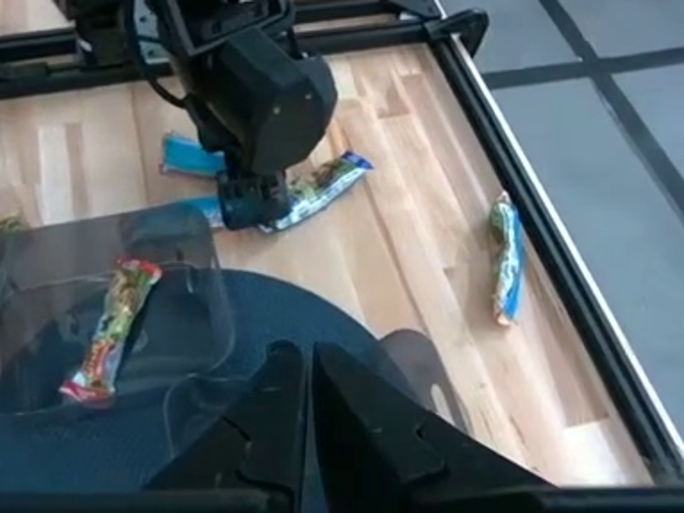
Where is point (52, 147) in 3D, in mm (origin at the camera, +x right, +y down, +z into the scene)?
(-287, -109, 550)

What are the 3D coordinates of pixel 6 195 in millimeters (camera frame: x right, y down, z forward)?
(-316, -58, 515)

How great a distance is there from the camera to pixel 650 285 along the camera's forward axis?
5.464 feet

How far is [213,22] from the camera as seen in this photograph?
34.6cm

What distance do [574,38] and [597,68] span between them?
14.9 cm

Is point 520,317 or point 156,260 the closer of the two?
point 156,260

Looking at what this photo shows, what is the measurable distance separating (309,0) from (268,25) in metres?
0.36

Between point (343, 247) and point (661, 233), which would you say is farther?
point (661, 233)

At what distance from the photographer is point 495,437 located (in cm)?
48.8

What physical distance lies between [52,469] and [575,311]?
1.510 feet

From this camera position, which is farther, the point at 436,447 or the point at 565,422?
the point at 565,422

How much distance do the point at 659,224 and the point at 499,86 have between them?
0.62m

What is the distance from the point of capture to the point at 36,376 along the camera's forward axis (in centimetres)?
43.8

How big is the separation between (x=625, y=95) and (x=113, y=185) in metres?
1.91

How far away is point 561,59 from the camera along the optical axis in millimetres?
2060

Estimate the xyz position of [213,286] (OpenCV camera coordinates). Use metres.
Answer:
(-0.106, 0.025, 0.467)

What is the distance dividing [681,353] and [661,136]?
0.73 meters

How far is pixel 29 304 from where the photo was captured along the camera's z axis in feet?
1.52

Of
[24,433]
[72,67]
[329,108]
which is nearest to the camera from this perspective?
[329,108]

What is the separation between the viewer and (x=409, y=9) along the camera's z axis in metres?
0.70

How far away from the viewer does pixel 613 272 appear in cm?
166.4

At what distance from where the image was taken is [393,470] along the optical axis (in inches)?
2.50

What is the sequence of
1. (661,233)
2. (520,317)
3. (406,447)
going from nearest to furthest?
1. (406,447)
2. (520,317)
3. (661,233)
